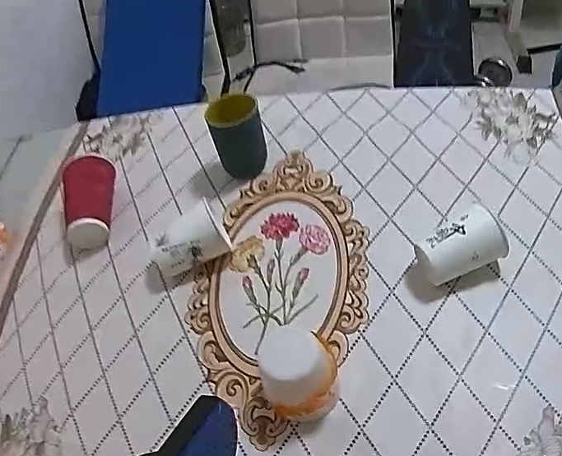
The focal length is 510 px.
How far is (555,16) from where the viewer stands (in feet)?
7.10

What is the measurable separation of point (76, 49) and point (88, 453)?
1192mm

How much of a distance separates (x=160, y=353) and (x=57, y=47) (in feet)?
3.46

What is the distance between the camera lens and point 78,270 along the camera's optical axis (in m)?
0.65

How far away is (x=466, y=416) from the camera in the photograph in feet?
1.44

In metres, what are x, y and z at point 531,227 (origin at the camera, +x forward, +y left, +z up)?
(0.558, -0.300, 0.003)

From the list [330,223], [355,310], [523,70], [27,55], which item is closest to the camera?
[355,310]

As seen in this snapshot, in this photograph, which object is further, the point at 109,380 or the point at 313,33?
the point at 313,33

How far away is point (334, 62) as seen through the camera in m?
1.33

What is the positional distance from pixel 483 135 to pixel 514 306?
28.1cm

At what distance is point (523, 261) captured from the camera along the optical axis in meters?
0.53

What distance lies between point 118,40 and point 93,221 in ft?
2.28

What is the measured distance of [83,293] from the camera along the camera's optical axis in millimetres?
626

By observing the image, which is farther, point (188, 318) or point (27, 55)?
point (27, 55)

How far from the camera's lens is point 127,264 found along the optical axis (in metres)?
0.64

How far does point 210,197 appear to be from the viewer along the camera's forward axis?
684mm

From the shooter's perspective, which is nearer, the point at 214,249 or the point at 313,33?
the point at 214,249

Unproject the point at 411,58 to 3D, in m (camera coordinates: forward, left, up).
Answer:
(1.723, -0.447, 0.622)

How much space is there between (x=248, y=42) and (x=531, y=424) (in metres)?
1.21

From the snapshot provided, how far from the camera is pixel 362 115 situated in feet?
2.41

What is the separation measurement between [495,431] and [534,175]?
0.36 meters

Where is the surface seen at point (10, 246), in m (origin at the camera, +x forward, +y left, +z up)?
(0.712, 0.431, -0.021)

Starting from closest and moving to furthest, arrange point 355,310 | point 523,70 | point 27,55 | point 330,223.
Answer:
point 355,310 → point 330,223 → point 27,55 → point 523,70
